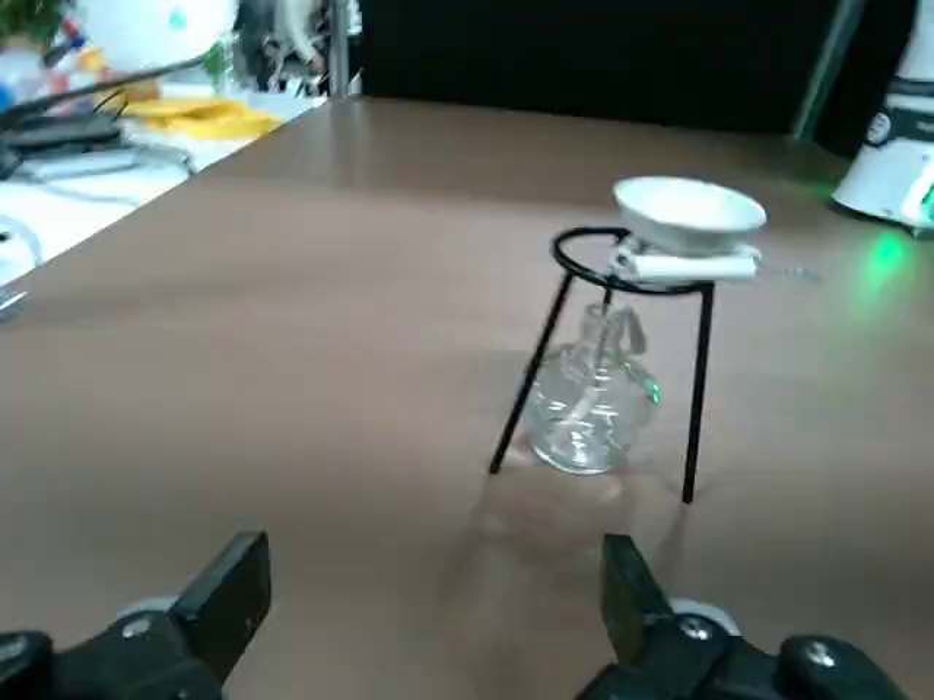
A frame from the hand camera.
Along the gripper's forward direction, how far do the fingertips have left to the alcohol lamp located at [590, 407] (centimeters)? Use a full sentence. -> Along the tool axis, the alcohol lamp located at [590, 407] sits beyond the tool tip by 16.4 centimeters.
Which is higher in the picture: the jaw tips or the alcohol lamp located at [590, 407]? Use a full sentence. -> In the picture, the alcohol lamp located at [590, 407] appears higher than the jaw tips.
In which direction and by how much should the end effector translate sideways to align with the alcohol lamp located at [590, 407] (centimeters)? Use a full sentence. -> The side offset from the fingertips to the alcohol lamp located at [590, 407] works out to 7.3 centimeters right.
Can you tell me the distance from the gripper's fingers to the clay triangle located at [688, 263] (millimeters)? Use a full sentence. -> The distance from the fingertips to the clay triangle located at [688, 263] is 168 millimeters.
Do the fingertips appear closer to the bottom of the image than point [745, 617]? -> No.
